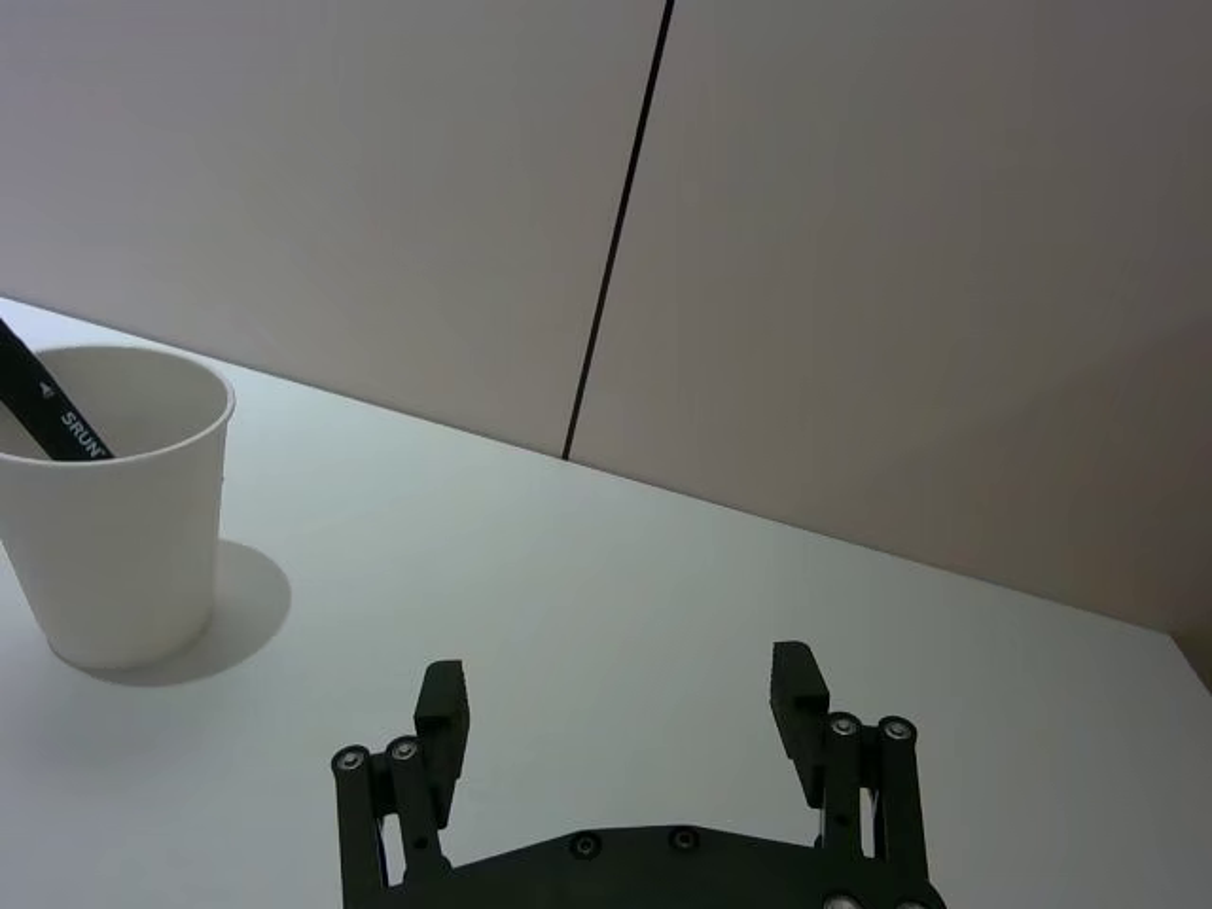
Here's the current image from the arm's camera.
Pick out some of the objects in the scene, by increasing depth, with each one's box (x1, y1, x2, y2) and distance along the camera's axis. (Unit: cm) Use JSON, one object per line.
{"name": "white paper cup", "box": [0, 347, 235, 668], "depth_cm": 26.6}
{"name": "black marker pen", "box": [0, 318, 112, 460], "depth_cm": 27.3}

